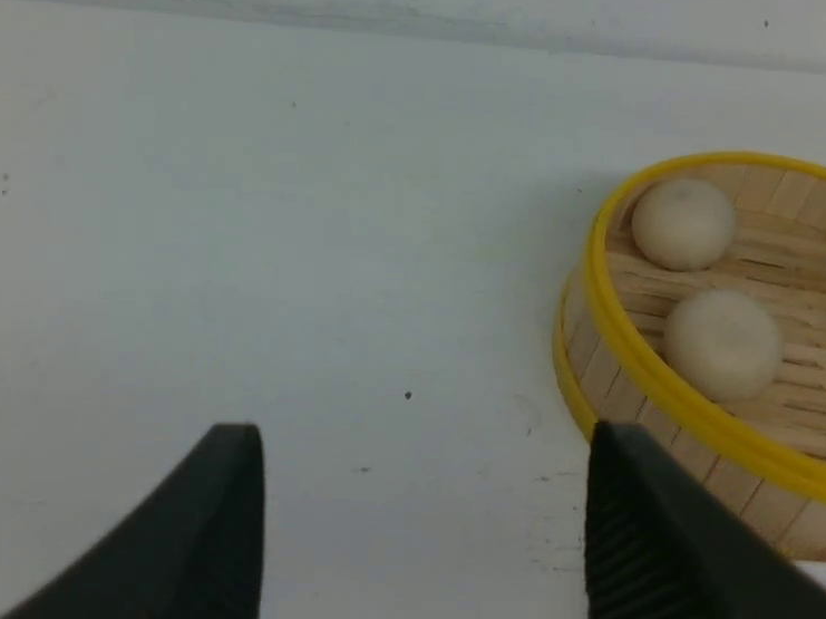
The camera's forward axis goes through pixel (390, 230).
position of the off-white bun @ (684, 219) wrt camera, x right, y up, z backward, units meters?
(0.151, 0.006, -0.520)
